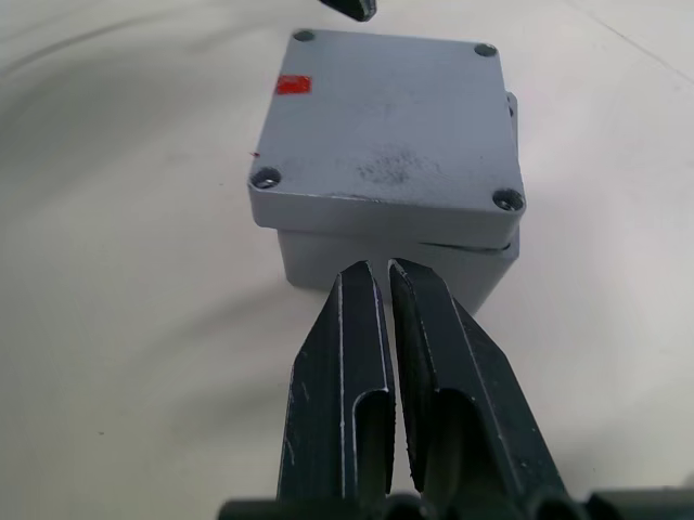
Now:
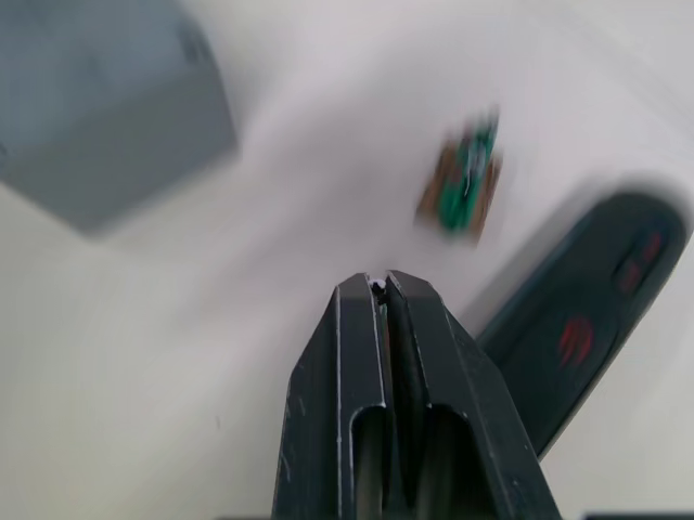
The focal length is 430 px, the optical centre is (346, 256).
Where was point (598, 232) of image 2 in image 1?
out of view
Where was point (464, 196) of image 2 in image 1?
out of view
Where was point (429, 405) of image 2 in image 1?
on the gripper
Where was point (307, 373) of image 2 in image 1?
on the gripper
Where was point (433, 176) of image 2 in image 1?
out of view
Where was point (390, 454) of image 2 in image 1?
on the gripper
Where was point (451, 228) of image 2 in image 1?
out of view
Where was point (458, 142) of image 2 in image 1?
out of view
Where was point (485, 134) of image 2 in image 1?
out of view
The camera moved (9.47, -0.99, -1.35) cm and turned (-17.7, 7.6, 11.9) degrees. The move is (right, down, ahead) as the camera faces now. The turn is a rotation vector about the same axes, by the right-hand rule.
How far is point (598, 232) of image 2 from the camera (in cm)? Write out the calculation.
In image 1: out of view, so can't triangulate
Depth by eye: about 14.5 cm
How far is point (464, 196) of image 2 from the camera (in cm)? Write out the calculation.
In image 1: out of view, so can't triangulate
Depth by eye: about 16.1 cm
